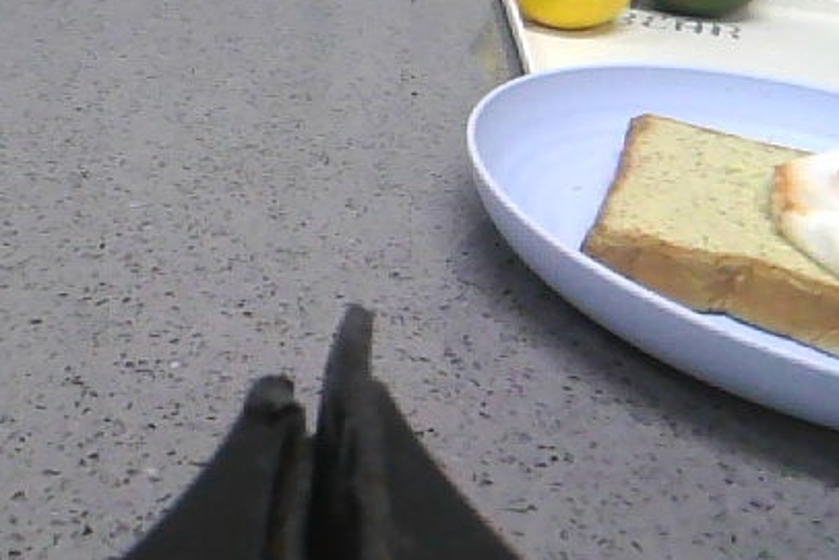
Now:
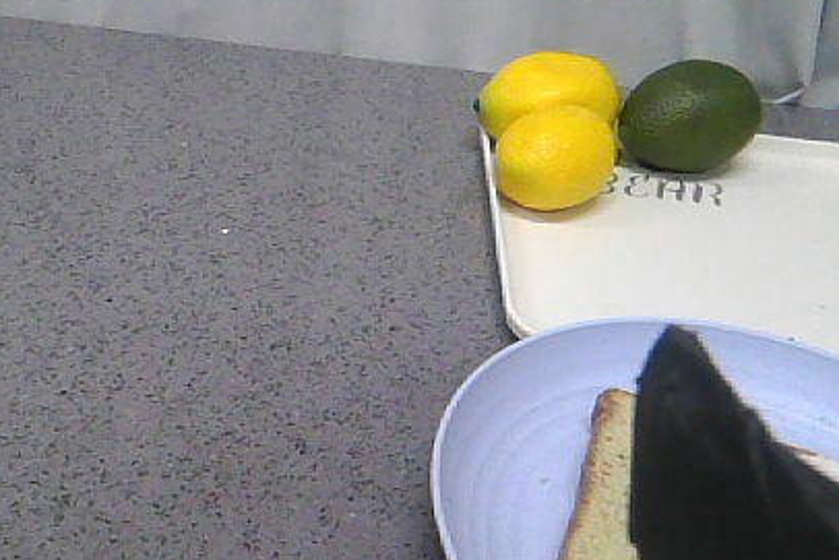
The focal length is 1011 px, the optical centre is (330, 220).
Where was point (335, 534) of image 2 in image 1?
[364, 215]
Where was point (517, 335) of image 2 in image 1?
hidden
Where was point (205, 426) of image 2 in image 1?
[226, 140]
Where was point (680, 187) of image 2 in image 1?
[698, 25]
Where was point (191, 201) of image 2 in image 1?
[204, 4]
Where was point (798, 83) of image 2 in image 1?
out of view
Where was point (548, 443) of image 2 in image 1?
[579, 163]
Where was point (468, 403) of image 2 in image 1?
[499, 107]
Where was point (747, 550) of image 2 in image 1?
on the gripper
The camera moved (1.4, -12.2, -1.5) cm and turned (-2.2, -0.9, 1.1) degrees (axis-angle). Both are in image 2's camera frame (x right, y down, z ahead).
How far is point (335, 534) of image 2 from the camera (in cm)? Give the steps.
Same point in image 1: (364, 215)
Lens distortion: small
Without the rotation = (364, 215) rotated by (2.2, 0.9, -1.1) degrees = (379, 175)
Parallax in y = 175 - 534 = -359 px
Pixels from centre = 175 - 220 = -45 px
Depth = (focal length * move down - pixels from centre * move ahead) / parallax = (1011 * (-12.2) - (-45) * (-1.5)) / (-359) = (-12334.2 - 67.5) / (-359) = -12401.7 / (-359) = 34.5 cm
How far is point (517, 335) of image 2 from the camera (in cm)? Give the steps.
Same point in image 1: hidden, so can't triangulate
Depth: about 46.1 cm
